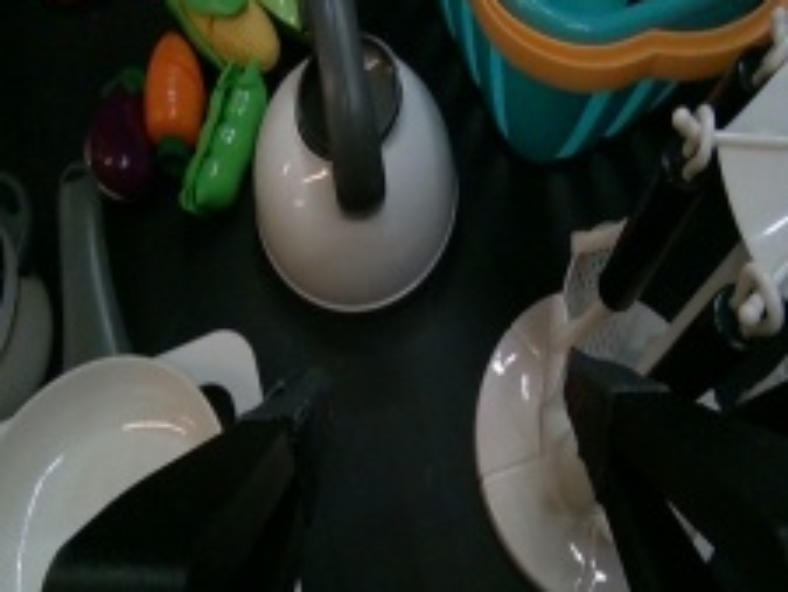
Set the gripper width for the carrot at (x=176, y=99): how wide is it (m)? Just the number.
0.035

Looking at this photo, what's the depth of the green pepper at (x=225, y=148) (m)? Just the number.
0.328

